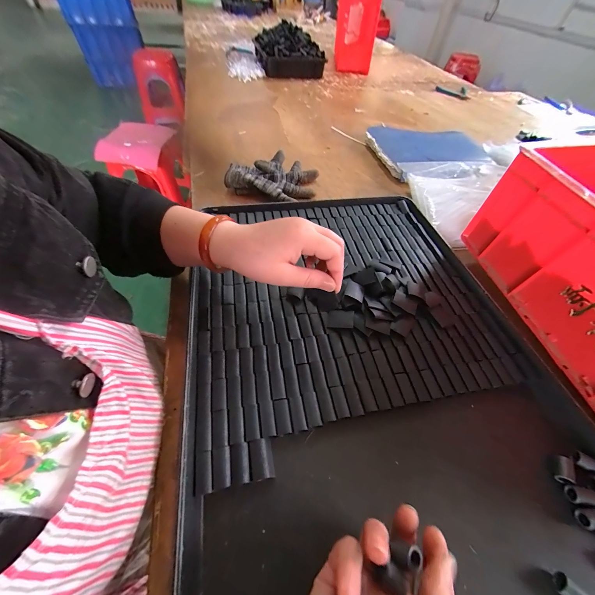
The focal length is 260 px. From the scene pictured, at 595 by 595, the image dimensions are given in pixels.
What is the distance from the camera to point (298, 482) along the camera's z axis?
0.235 m

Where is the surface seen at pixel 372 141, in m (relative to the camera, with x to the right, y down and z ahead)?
(0.194, -0.401, 0.665)

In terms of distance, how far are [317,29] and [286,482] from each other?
2696mm

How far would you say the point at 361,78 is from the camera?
110.9 cm

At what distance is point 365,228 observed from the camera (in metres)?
0.446

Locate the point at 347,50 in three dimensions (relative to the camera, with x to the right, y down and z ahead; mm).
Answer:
(211, -1028, 1077)

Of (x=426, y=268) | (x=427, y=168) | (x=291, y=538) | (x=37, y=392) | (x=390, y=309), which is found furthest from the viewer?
(x=427, y=168)

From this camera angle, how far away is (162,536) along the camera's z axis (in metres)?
0.221

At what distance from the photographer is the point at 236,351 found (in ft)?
0.962

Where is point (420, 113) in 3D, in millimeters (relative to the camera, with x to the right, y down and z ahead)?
(430, -646, 905)

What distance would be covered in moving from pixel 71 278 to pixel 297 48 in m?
1.256

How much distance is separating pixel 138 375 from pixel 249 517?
15.6cm

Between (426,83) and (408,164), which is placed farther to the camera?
(426,83)

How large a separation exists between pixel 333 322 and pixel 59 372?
10.05 inches

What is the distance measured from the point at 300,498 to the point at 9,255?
28.6 centimetres

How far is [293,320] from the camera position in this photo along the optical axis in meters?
0.323

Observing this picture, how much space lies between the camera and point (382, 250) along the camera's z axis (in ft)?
1.351

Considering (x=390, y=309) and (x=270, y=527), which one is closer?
(x=270, y=527)

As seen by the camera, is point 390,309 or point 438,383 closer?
point 438,383

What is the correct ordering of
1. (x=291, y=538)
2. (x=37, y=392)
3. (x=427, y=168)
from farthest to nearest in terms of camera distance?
(x=427, y=168) → (x=291, y=538) → (x=37, y=392)

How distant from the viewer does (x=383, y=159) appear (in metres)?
0.627

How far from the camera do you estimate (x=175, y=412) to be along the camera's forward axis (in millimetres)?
277

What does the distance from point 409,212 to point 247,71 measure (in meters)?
0.989
